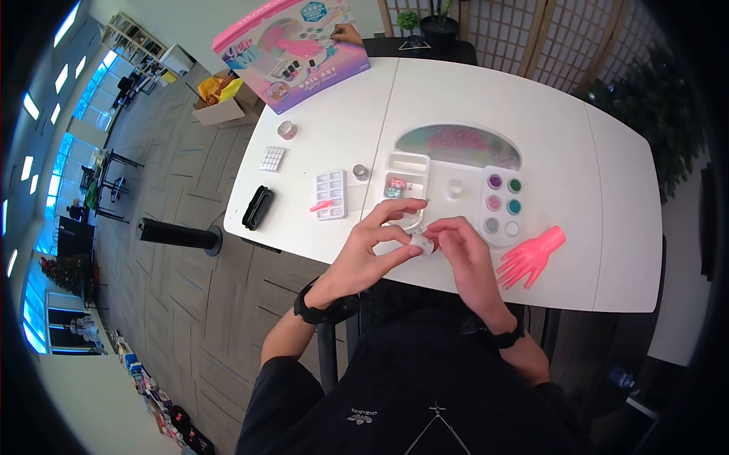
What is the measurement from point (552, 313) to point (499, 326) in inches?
11.54

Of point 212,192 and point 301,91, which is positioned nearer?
point 301,91

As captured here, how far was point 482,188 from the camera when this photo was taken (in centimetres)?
40.1

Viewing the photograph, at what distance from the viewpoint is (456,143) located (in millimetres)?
427

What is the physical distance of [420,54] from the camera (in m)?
0.916

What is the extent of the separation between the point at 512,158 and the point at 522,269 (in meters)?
0.221

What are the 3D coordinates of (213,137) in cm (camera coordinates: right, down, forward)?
(-144.7, -83.3, 185.8)

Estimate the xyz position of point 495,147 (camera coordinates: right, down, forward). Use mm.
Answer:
(275, -153, 400)

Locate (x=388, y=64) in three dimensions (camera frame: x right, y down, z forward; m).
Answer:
(0.080, -0.458, 0.560)

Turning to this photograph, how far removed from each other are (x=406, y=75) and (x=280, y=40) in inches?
13.43

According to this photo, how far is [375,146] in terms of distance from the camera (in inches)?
20.52

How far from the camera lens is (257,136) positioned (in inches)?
24.52

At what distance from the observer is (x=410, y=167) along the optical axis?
0.467m

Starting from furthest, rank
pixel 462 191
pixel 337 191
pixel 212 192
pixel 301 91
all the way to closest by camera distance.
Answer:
1. pixel 212 192
2. pixel 301 91
3. pixel 337 191
4. pixel 462 191

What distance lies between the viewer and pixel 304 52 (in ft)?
1.483

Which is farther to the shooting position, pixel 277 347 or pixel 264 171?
pixel 264 171

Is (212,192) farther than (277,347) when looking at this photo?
Yes

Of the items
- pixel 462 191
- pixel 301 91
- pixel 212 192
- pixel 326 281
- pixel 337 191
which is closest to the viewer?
pixel 326 281

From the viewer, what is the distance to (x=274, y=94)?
54.1cm

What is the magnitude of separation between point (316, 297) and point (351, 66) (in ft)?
1.944

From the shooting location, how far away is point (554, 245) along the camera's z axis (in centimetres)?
34.6

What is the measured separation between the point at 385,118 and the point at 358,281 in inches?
16.21

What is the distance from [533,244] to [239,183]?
748mm
